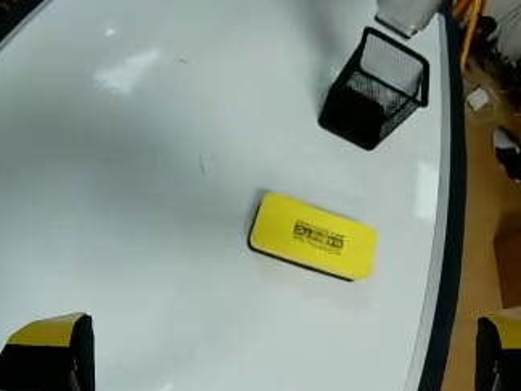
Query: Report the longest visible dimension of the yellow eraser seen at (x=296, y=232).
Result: 11 cm
